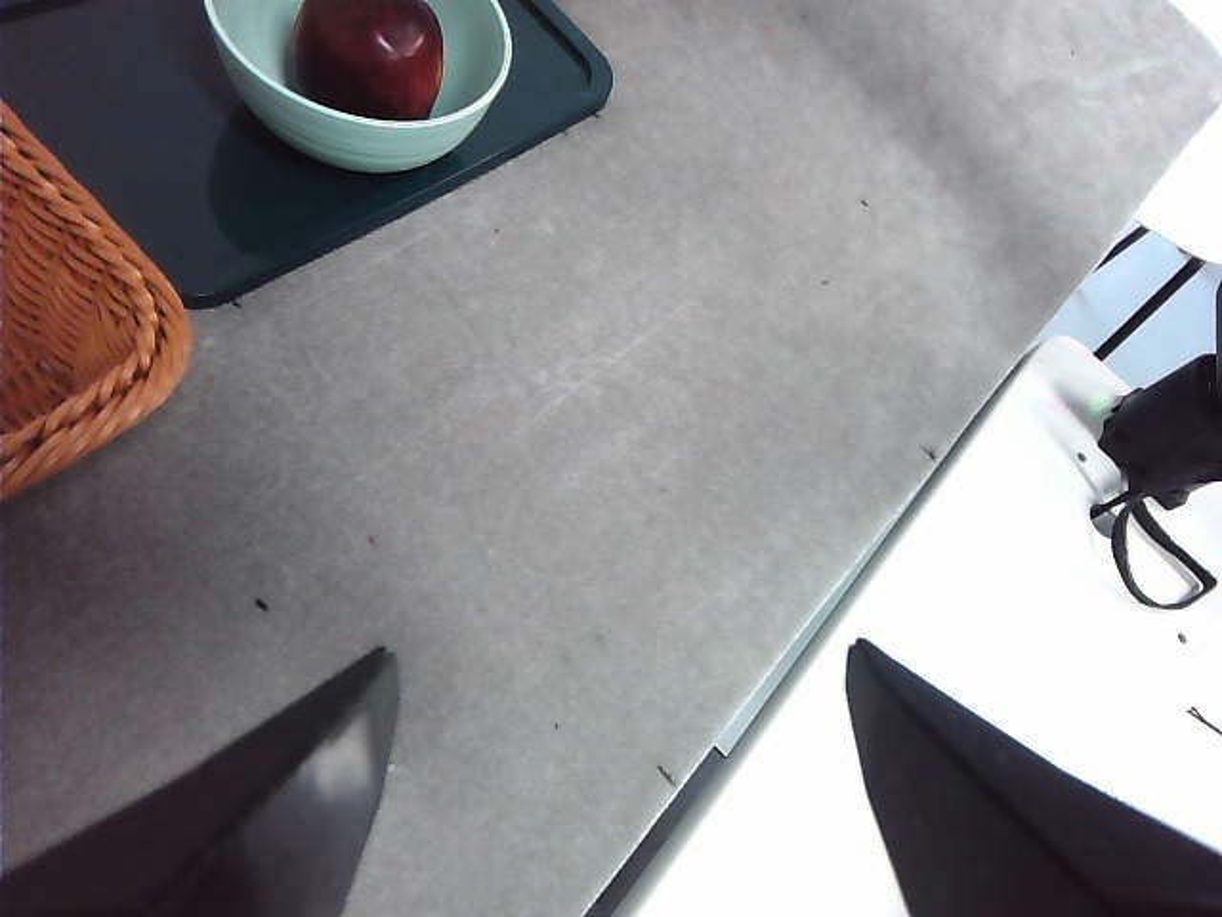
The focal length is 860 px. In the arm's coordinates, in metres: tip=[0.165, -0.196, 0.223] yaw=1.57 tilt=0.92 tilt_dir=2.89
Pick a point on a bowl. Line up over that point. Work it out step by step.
Bowl: pixel (411, 140)
Spot straight below the gripper: (441, 838)
Error right in the picture ≈ -0.046 m
Error up in the picture ≈ 0.247 m
Picture right, in the arm's axes = (cos(yaw), sin(yaw)) = (cos(1.57), sin(1.57)) = (0.001, 1.000)
Picture up, in the arm's axes = (-sin(yaw), cos(yaw)) = (-1.000, 0.001)
Move = error right × picture right + error up × picture up = -0.046 × (0.001, 1.000) + 0.247 × (-1.000, 0.001) = (-0.247, -0.046) m
New position = tip + move = (0.165, -0.196) + (-0.247, -0.046) = (-0.082, -0.242) m
Distance to move = √((-0.247)² + (-0.046)²) = 0.251 m
Lined up already (within 0.02 m)? 0.251 ≥ 0.02, so no
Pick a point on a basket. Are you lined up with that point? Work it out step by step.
Basket: pixel (67, 325)
Spot straight below the gripper: (441, 838)
Error right in the picture ≈ -0.143 m
Error up in the picture ≈ 0.146 m
Picture right, in the arm's axes = (cos(yaw), sin(yaw)) = (cos(1.57), sin(1.57)) = (0.001, 1.000)
Picture up, in the arm's axes = (-sin(yaw), cos(yaw)) = (-1.000, 0.001)
Move = error right × picture right + error up × picture up = -0.143 × (0.001, 1.000) + 0.146 × (-1.000, 0.001) = (-0.146, -0.143) m
New position = tip + move = (0.165, -0.196) + (-0.146, -0.143) = (0.019, -0.339) m
Distance to move = √((-0.146)² + (-0.143)²) = 0.204 m
Lined up (within 0.02 m)? 0.204 ≥ 0.02, so no
